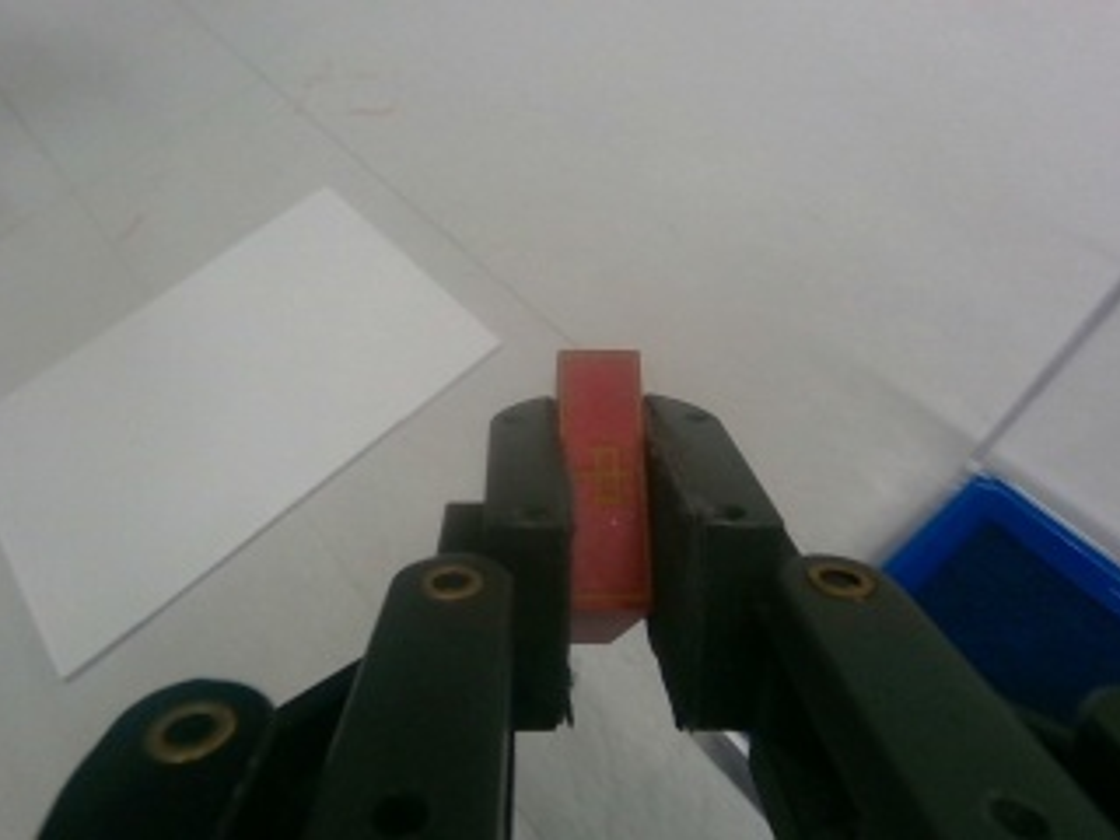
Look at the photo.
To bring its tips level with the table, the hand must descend 0.085 m.
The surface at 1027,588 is 0.015 m above the table.
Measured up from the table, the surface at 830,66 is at 0.000 m.
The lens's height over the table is 0.184 m.
